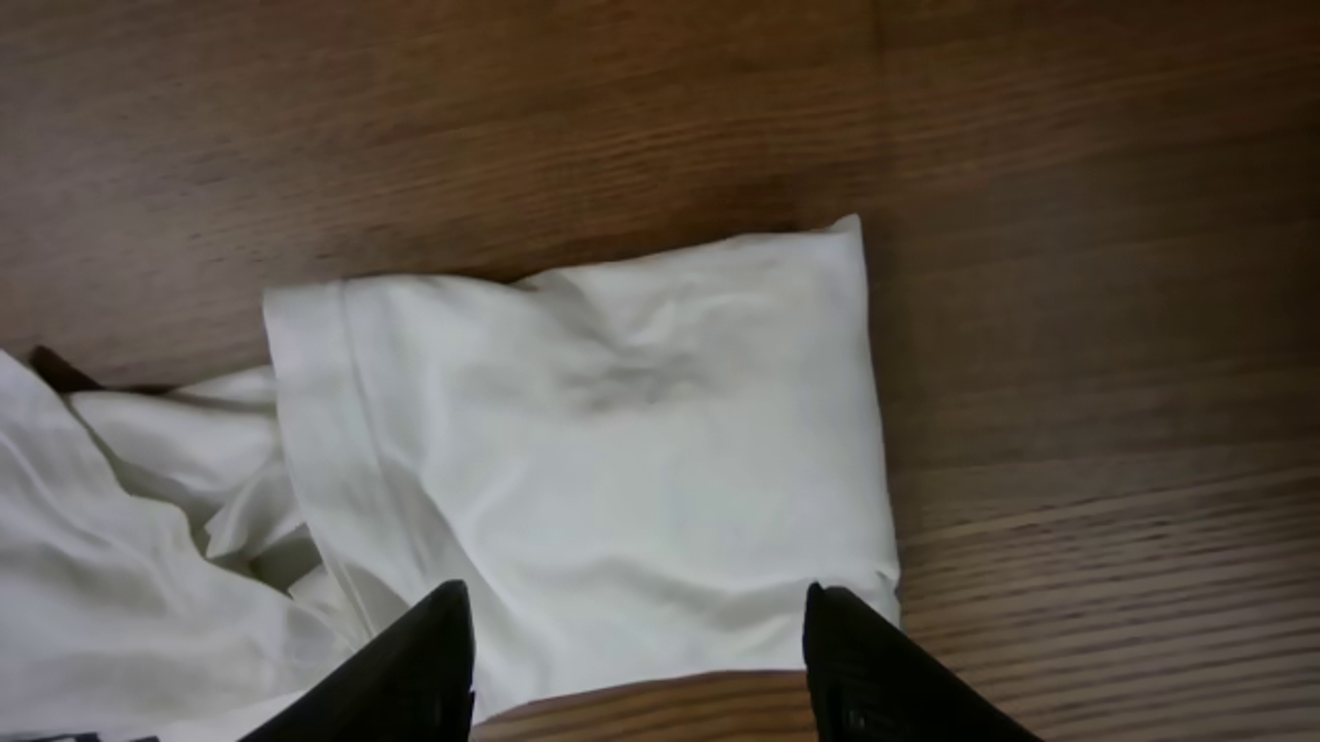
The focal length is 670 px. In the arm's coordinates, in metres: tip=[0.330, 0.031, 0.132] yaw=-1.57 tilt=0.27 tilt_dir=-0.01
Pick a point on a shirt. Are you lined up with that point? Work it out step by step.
Shirt: at (599, 454)
Going straight down, the gripper lands at: (654, 414)
Error right in the picture ≈ -0.018 m
Error up in the picture ≈ -0.014 m
Picture right, in the arm's axes = (cos(yaw), sin(yaw)) = (cos(-1.57), sin(-1.57)) = (0.001, -1.000)
Picture up, in the arm's axes = (-sin(yaw), cos(yaw)) = (1.000, 0.001)
Move = error right × picture right + error up × picture up = -0.018 × (0.001, -1.000) + (-0.014) × (1.000, 0.001) = (-0.014, 0.018) m
Target = tip + move = (0.330, 0.031) + (-0.014, 0.018) = (0.316, 0.049) m
Distance to move = √((-0.014)² + 0.018²) = 0.023 m
Lined up (within 0.02 m)? 0.023 ≥ 0.02, so no
